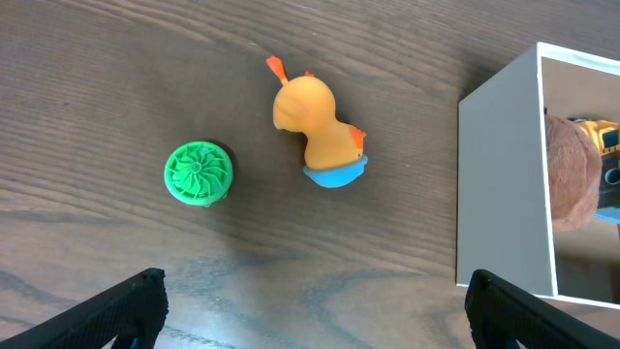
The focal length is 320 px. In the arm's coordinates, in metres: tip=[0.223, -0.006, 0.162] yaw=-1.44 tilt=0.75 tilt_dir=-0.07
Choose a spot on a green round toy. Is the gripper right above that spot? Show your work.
Green round toy: pixel (199, 164)
Spot straight below the gripper: (272, 271)
Offset right in the image ≈ -0.062 m
Offset up in the image ≈ 0.081 m
Image right, in the arm's axes = (cos(yaw), sin(yaw)) = (cos(-1.44), sin(-1.44)) = (0.130, -0.991)
Image up, in the arm's axes = (-sin(yaw), cos(yaw)) = (0.991, 0.130)
Move = offset right · image right + offset up · image up = -0.062 · (0.130, -0.991) + 0.081 · (0.991, 0.130) = (0.072, 0.072) m
New position = tip + move = (0.223, -0.006) + (0.072, 0.072) = (0.295, 0.066) m
Length of the move = √(0.072² + 0.072²) = 0.102 m
Lined up (within 0.02 m)? 0.102 ≥ 0.02, so no
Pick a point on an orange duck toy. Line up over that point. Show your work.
Orange duck toy: pixel (304, 105)
Spot straight below the gripper: (272, 271)
Offset right in the image ≈ 0.017 m
Offset up in the image ≈ 0.128 m
Image right, in the arm's axes = (cos(yaw), sin(yaw)) = (cos(-1.44), sin(-1.44)) = (0.130, -0.991)
Image up, in the arm's axes = (-sin(yaw), cos(yaw)) = (0.991, 0.130)
Move = offset right · image right + offset up · image up = 0.017 · (0.130, -0.991) + 0.128 · (0.991, 0.130) = (0.129, 0.000) m
New position = tip + move = (0.223, -0.006) + (0.129, 0.000) = (0.352, -0.006) m
Length of the move = √(0.129² + 0.000²) = 0.129 m
Already lined up (within 0.02 m)? 0.129 ≥ 0.02, so no
